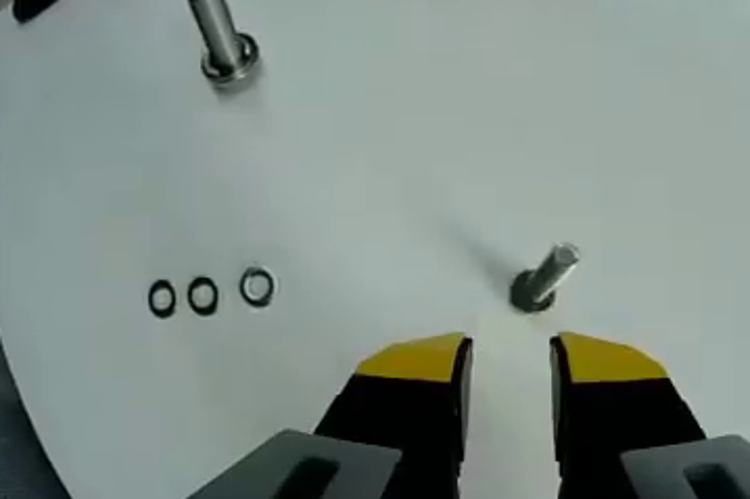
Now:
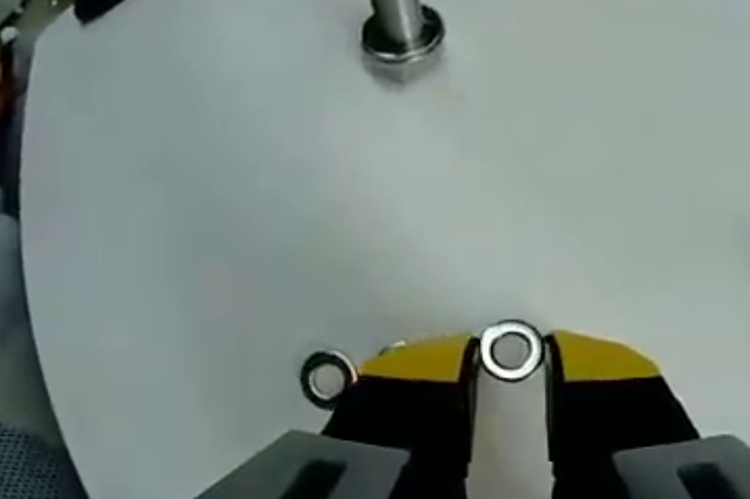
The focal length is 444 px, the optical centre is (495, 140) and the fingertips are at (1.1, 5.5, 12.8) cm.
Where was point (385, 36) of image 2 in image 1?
[216, 61]
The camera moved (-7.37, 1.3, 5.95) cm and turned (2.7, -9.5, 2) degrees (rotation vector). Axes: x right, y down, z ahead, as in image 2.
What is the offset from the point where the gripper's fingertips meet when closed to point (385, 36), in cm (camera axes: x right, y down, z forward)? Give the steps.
Match in image 1: (216, 61)
Lens distortion: too large to triangulate
Depth ≈ 17.3 cm
Right of the camera ≈ -4.5 cm
Down from the camera ≈ -4.2 cm
From the fingertips = (right, down, depth) - fingertips = (-4.5, -4.2, 17.3) - (1.1, 5.5, 12.8) = (-5.6, -9.7, 4.5) cm
Between the fingers? no
